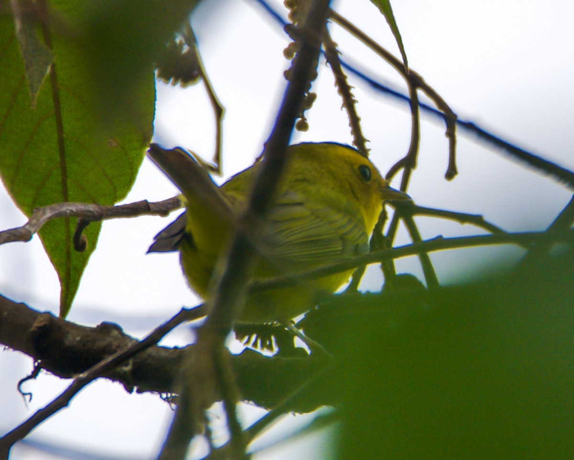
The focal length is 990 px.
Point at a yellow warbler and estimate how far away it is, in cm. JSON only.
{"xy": [290, 227], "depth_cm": 37.0}
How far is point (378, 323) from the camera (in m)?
0.163
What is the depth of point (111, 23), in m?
0.177
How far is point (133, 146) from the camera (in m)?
0.299
